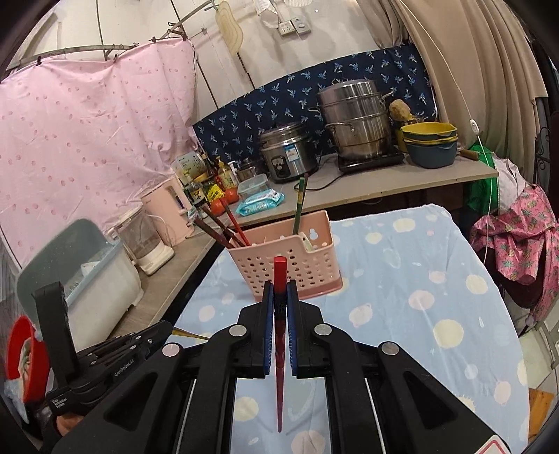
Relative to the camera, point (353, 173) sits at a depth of 0.834 m.
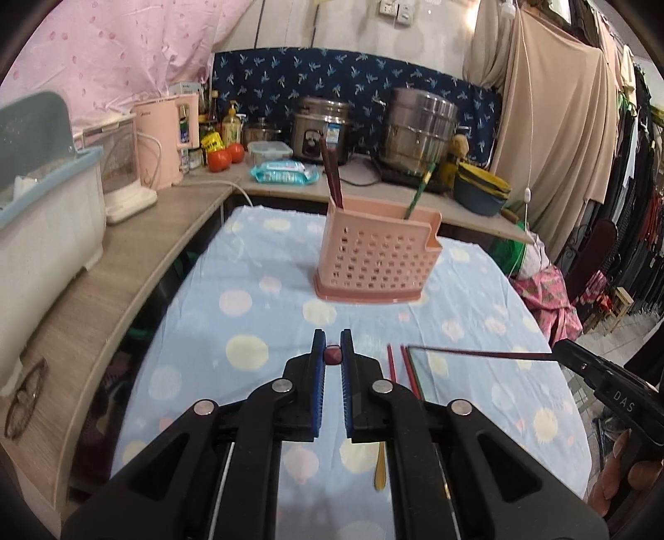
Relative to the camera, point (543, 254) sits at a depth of 0.930 m.
